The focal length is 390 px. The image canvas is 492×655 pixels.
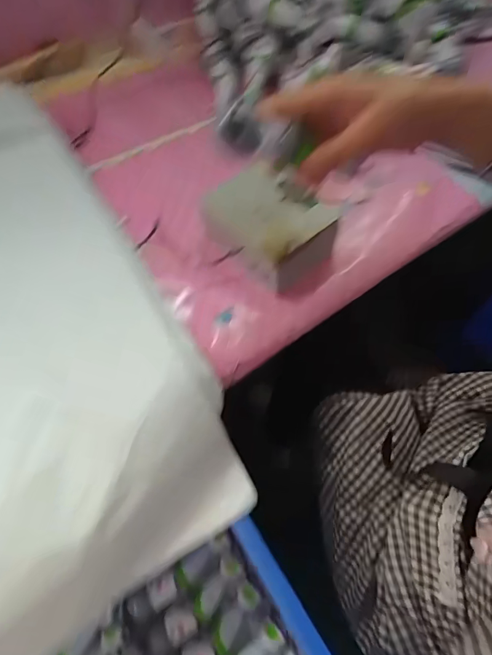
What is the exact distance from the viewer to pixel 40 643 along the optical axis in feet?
1.03

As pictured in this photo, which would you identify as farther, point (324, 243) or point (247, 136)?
point (324, 243)

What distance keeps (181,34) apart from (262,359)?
61.3cm

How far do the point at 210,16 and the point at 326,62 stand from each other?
0.841ft

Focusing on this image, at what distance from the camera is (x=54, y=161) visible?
0.46m

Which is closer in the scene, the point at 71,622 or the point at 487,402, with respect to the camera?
the point at 71,622

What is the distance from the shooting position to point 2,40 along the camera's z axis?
707 millimetres

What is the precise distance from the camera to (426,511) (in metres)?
0.37

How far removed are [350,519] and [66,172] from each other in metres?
0.52

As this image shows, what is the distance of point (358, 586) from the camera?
43.8cm

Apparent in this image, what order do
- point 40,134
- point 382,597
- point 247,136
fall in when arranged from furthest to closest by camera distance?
point 40,134
point 382,597
point 247,136

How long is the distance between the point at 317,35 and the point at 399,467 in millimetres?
631

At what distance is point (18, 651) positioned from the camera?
1.015 ft

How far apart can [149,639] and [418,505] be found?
326 mm

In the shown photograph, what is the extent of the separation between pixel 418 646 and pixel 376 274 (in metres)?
0.37

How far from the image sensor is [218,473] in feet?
1.19

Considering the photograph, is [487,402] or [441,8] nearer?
[487,402]

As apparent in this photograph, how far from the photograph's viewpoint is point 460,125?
0.32 meters

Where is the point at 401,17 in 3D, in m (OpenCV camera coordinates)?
(0.225, -0.449, 0.570)

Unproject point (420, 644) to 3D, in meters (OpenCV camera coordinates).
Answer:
(0.166, 0.302, 0.375)

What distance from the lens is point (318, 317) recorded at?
0.41 m

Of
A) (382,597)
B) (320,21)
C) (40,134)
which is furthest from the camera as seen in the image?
(320,21)

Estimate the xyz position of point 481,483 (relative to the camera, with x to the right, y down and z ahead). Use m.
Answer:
(0.210, 0.140, 0.352)
